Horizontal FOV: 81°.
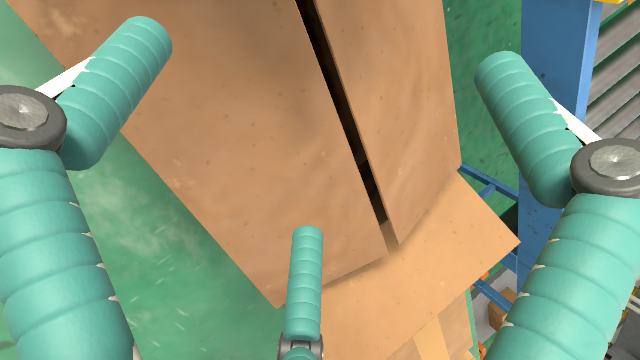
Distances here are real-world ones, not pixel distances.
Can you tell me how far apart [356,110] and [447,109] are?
5.02 inches

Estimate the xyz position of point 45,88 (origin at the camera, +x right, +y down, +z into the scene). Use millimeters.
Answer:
(-53, -18, 73)

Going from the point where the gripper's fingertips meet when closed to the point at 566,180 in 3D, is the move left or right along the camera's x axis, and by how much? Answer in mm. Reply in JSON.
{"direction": "right", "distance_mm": 49}

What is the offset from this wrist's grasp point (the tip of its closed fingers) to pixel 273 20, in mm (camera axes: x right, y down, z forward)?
(-24, -68, 70)

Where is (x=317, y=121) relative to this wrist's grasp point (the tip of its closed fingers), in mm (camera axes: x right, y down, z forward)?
(-1, -21, 114)

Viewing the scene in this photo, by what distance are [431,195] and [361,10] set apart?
201 mm

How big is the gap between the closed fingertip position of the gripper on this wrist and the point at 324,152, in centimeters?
13.0

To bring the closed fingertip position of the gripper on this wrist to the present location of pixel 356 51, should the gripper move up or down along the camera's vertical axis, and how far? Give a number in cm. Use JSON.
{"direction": "up", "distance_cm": 6.4}

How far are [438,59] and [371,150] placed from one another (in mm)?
100

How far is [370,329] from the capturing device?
348 millimetres

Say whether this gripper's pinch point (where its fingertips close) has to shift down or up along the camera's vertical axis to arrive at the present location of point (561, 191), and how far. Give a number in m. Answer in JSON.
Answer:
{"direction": "down", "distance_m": 0.019}

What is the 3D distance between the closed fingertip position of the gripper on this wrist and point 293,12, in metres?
0.10

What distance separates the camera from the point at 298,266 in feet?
0.50

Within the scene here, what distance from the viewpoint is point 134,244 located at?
0.36 m

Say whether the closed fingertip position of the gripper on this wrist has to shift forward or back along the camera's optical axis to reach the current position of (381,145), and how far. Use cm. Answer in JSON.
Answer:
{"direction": "forward", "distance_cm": 15.4}

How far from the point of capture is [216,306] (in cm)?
45.0

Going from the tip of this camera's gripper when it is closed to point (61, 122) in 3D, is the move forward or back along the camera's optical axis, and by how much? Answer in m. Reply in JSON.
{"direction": "back", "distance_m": 0.062}

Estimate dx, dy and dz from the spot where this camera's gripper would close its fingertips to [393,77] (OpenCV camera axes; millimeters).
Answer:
(53, -57, 140)

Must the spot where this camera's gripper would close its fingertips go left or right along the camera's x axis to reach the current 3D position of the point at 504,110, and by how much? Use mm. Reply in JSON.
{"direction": "right", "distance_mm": 46}

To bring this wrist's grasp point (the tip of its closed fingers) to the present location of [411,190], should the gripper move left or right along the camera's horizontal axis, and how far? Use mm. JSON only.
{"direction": "right", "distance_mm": 83}
